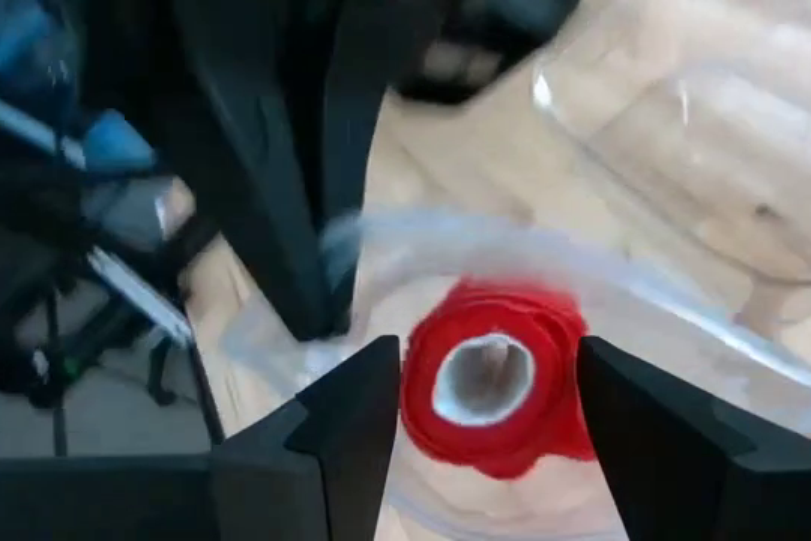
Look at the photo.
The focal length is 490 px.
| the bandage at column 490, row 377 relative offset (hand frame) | left by 0.1 centimetres, down by 0.3 centimetres, back by 0.4 centimetres |
